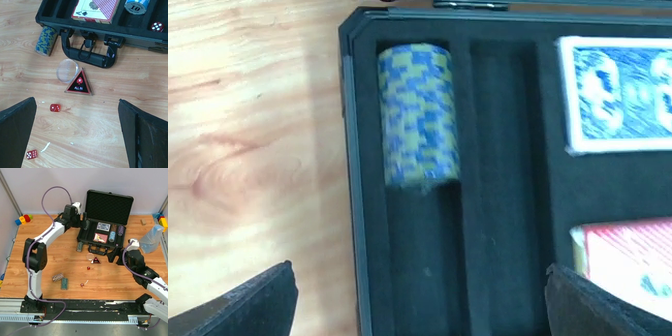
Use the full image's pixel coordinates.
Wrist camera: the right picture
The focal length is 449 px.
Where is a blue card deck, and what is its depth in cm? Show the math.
Location: (635, 93)
Opposite edges: (632, 37), (636, 150)
Size in pixels = sqrt((636 - 632)^2 + (150 - 37)^2) = 113 px
Actual size ≈ 6.7 cm
Distance = focal length * actual size / size in pixels = 449 * 6.7 / 113 = 26.6 cm
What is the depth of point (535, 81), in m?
0.26
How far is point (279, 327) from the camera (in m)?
0.13
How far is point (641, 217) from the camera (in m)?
0.26
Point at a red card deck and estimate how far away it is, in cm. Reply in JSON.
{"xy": [656, 269], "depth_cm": 25.0}
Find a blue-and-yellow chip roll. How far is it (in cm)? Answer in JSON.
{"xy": [418, 113], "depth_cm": 22.0}
